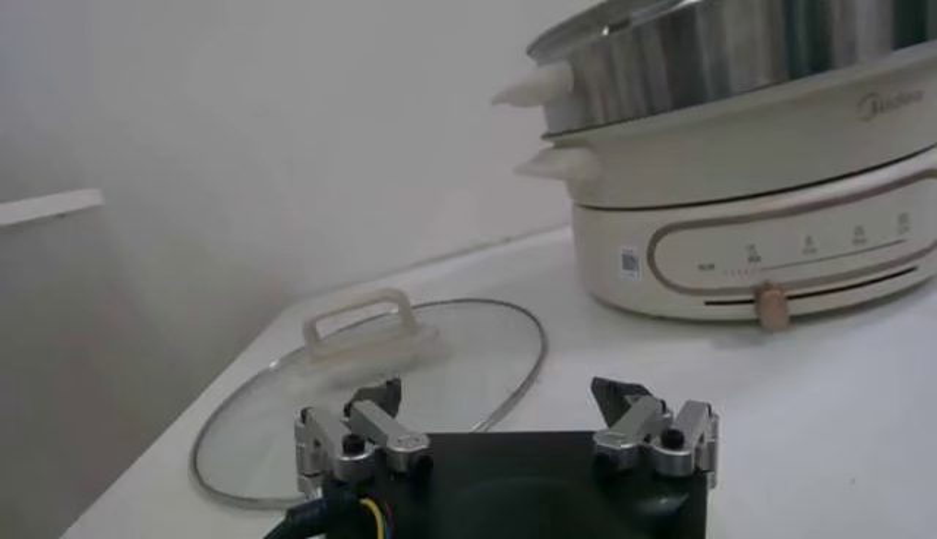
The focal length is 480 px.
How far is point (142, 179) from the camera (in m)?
0.698
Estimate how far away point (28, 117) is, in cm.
67.0
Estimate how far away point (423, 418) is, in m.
0.325
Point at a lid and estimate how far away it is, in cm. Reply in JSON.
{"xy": [460, 349], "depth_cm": 41.4}
